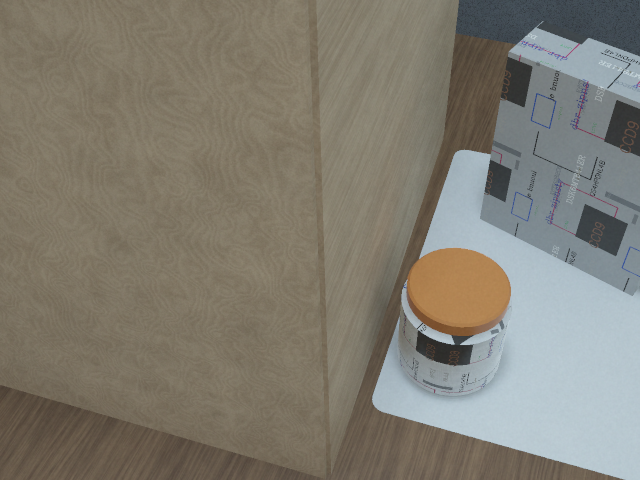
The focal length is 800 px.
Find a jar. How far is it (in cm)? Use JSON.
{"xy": [453, 321], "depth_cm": 60.3}
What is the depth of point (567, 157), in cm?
69.2
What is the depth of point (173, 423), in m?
0.64
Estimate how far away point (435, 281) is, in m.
0.63
